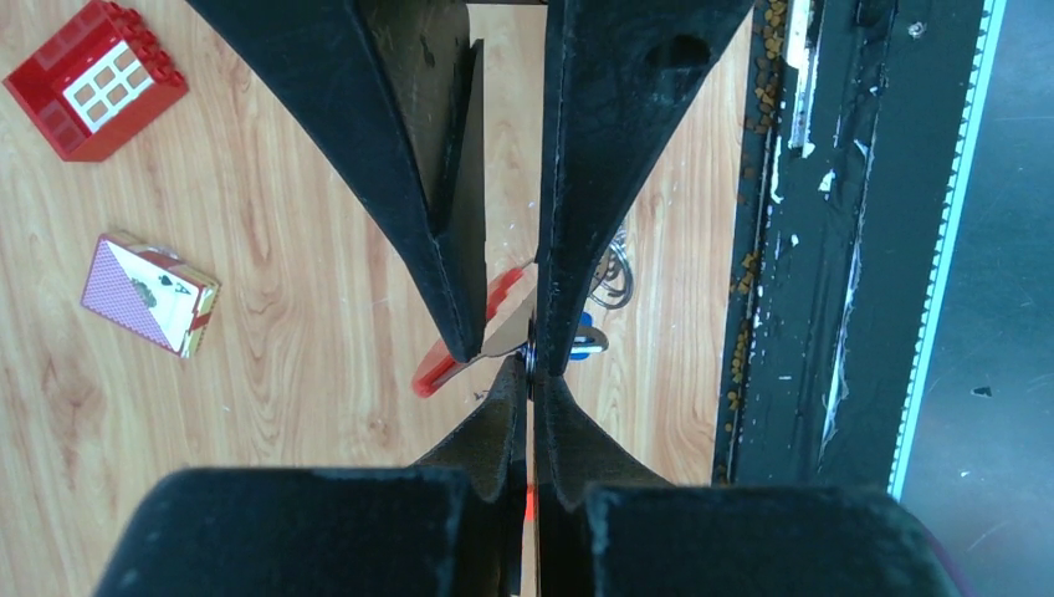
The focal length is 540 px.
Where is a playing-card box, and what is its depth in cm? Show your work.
Location: (148, 291)
Endpoints: (92, 263), (208, 320)
Size in the image = sqrt((208 - 92)**2 + (320 - 263)**2) = 129 px
Physical size ~ 9.5 cm
Depth = focal length * physical size / size in the image = 540 * 9.5 / 129 = 39.8 cm
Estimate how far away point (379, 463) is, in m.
0.46
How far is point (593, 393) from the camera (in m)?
0.42
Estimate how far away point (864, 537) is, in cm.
3.2
